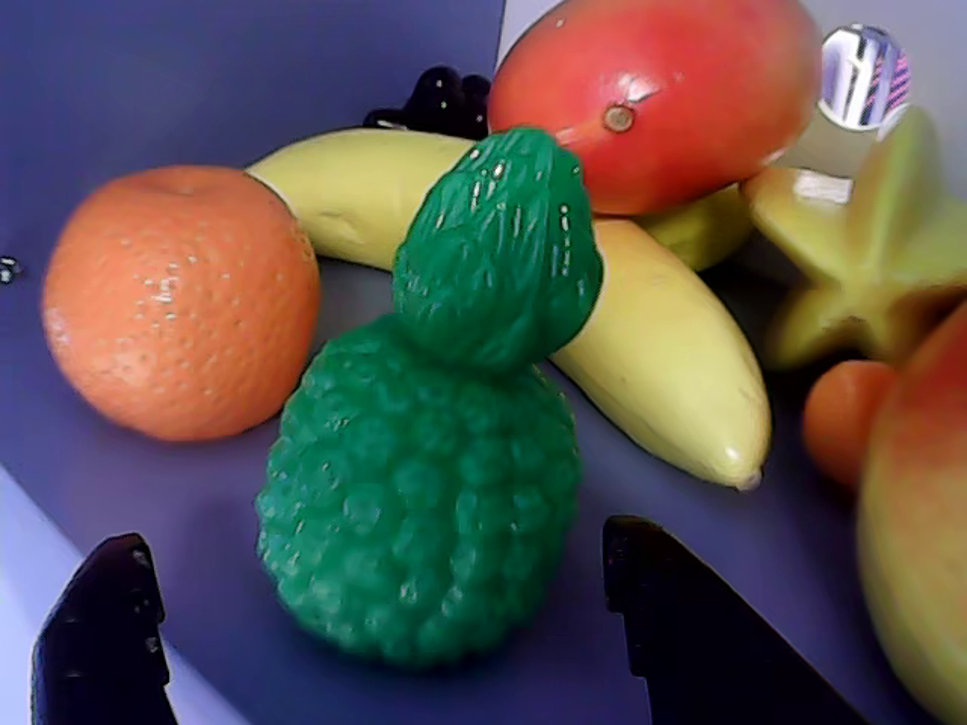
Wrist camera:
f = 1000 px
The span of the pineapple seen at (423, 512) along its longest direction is 2.7 inches.
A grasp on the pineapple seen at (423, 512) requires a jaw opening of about 1.3 inches.
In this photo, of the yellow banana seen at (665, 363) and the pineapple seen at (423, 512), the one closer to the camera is the pineapple.
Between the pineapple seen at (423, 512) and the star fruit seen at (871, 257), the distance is 4.4 inches.
